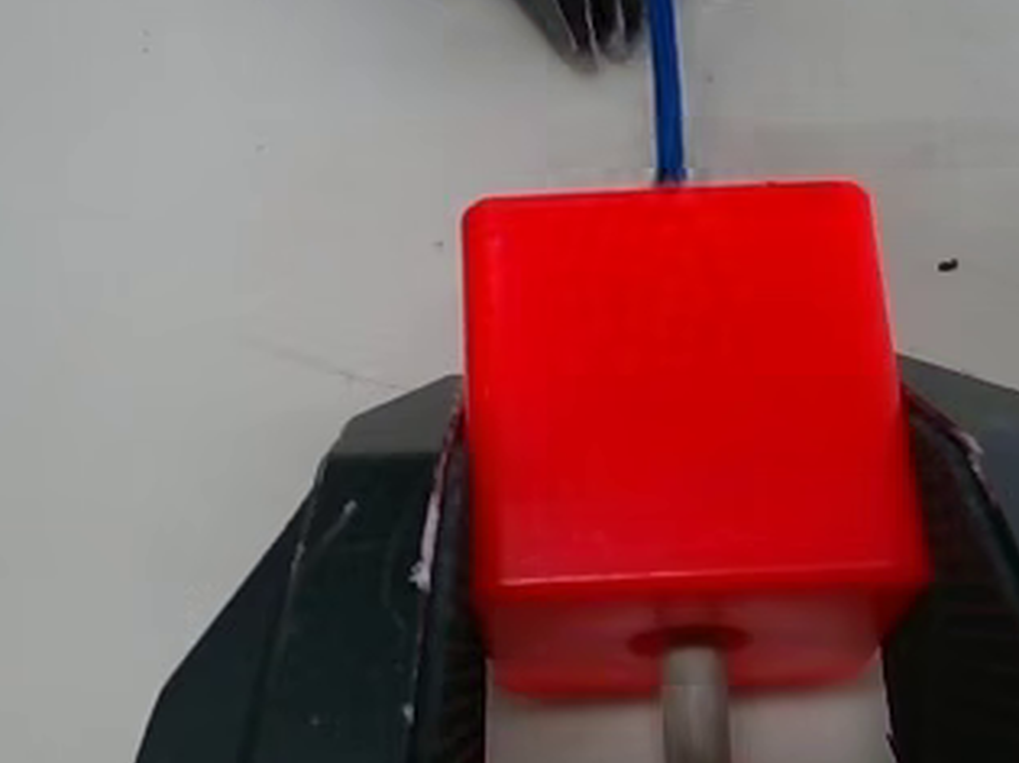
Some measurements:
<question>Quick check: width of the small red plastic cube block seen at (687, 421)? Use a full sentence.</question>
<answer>The real width of the small red plastic cube block seen at (687, 421) is roughly 27 mm.</answer>
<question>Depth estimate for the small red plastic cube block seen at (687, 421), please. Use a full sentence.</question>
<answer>The small red plastic cube block seen at (687, 421) lies at roughly 80 mm from the camera.</answer>
